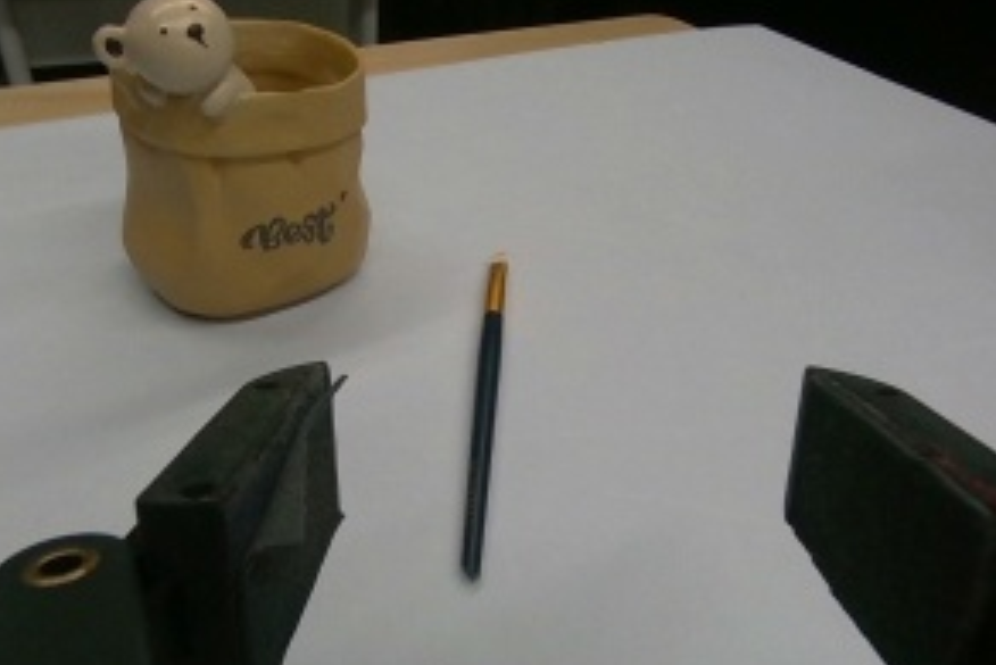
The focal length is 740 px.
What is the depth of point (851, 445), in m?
0.088
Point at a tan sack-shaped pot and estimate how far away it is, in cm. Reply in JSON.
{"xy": [247, 213], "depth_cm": 23.0}
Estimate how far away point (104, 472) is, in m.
0.195
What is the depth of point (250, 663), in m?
0.074
